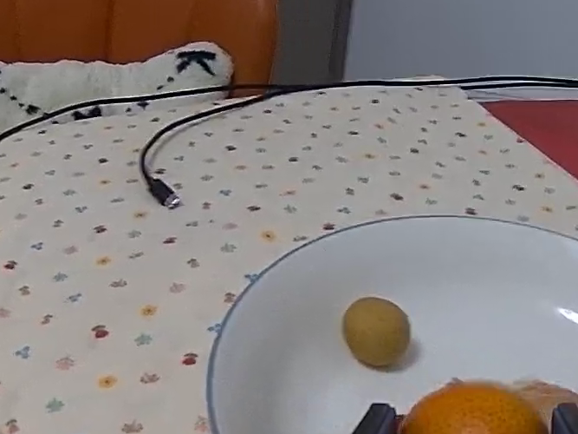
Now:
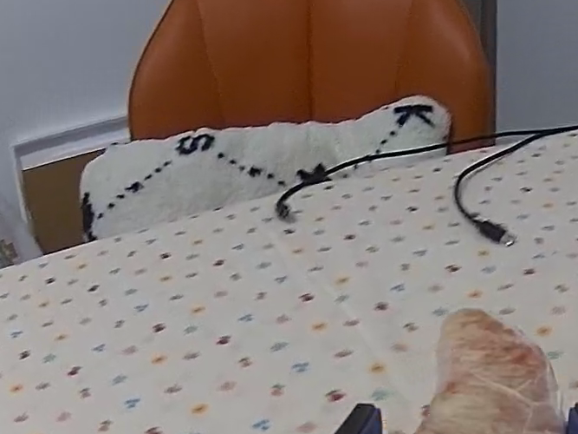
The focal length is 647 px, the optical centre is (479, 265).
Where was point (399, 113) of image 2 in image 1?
[182, 58]
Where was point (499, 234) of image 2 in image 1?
[165, 195]
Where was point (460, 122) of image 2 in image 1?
[242, 72]
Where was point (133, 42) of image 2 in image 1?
out of view
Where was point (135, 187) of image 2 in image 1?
out of view
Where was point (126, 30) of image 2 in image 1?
out of view
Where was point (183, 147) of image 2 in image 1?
out of view
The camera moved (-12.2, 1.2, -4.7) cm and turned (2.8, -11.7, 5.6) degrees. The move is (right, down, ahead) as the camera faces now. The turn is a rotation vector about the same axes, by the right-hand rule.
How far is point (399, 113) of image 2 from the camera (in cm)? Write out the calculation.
Match in image 1: (182, 58)
Lens distortion: too large to triangulate
Depth: about 76.7 cm
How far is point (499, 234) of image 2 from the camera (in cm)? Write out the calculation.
Match in image 1: (165, 195)
Lens distortion: too large to triangulate
Depth: about 41.2 cm
